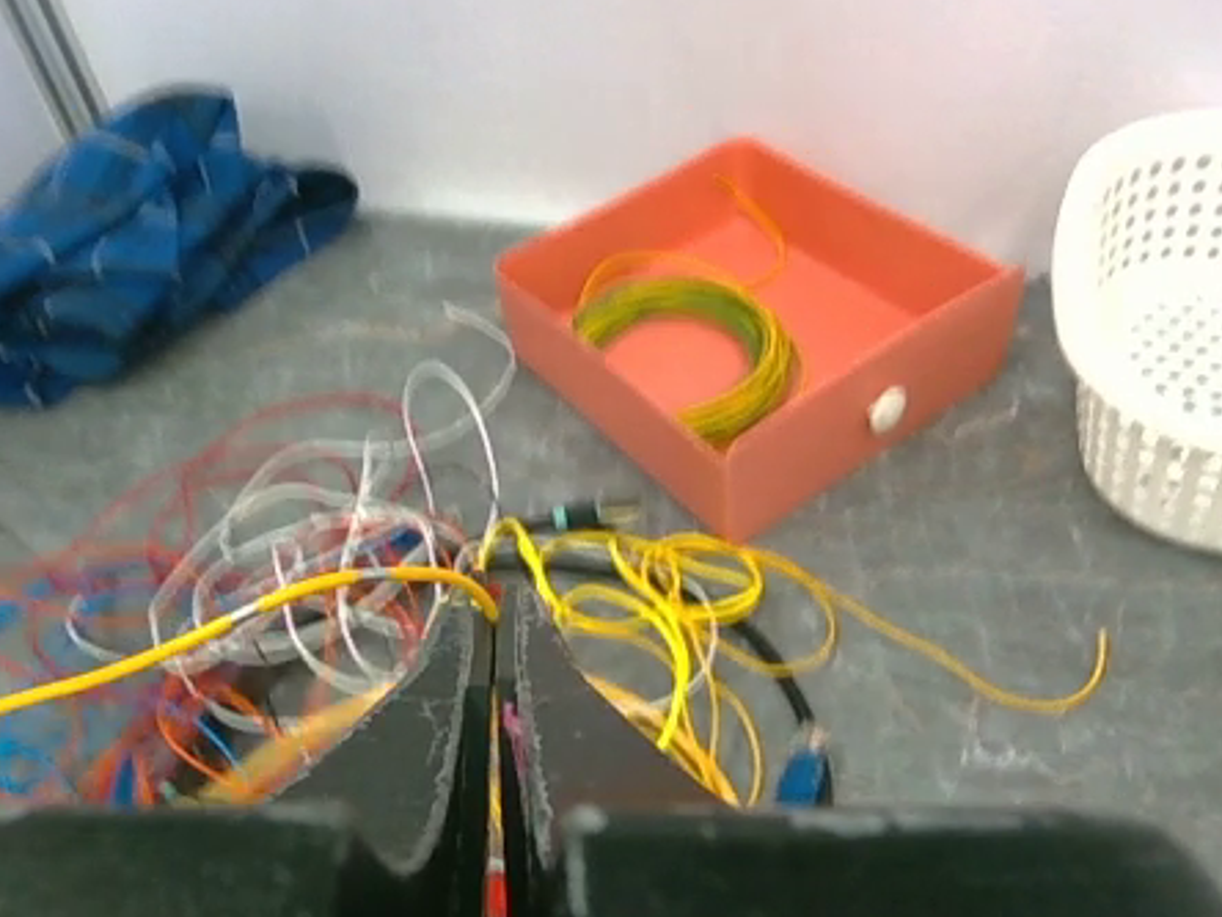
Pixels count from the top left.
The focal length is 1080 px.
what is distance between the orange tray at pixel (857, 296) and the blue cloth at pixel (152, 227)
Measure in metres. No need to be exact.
0.41 metres
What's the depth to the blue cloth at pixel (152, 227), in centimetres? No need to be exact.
64 centimetres
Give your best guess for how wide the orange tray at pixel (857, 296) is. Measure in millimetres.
195 millimetres
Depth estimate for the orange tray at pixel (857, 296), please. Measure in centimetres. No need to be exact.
60 centimetres
